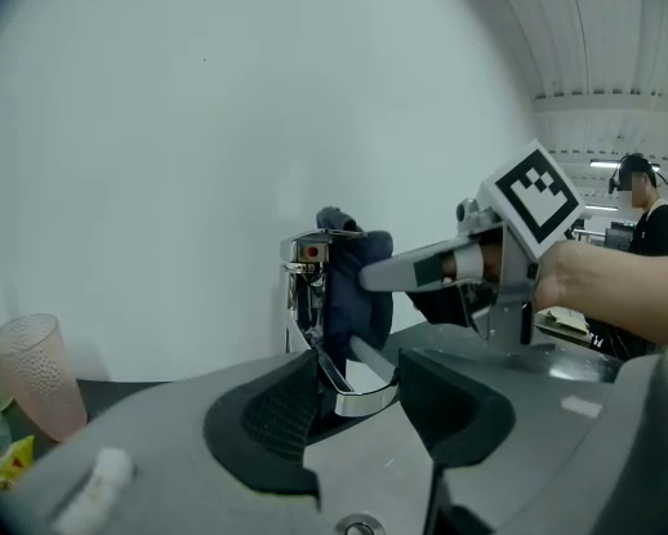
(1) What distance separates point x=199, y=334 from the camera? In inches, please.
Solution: It's 8.0 inches away.
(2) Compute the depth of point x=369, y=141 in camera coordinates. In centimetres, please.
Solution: 26.7 centimetres.
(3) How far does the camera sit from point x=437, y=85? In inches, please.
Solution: It's 12.6 inches away.
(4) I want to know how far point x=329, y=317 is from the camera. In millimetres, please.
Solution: Around 173 millimetres.
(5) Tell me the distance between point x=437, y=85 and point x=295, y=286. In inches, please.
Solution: That's roughly 21.8 inches.
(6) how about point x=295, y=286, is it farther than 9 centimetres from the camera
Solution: yes
